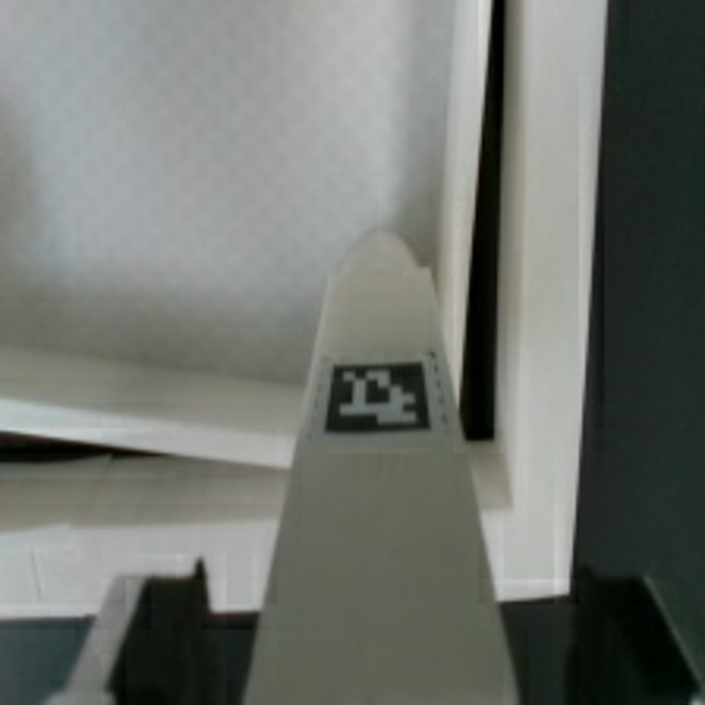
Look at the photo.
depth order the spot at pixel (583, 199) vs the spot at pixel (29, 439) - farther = spot at pixel (29, 439)
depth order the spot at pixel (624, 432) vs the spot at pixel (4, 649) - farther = spot at pixel (4, 649)
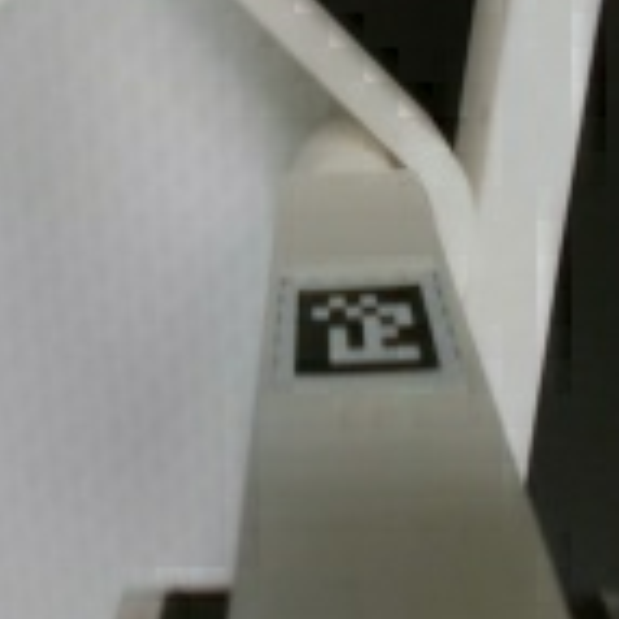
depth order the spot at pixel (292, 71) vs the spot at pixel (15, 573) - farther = spot at pixel (15, 573)
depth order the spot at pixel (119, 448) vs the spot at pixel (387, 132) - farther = spot at pixel (119, 448)
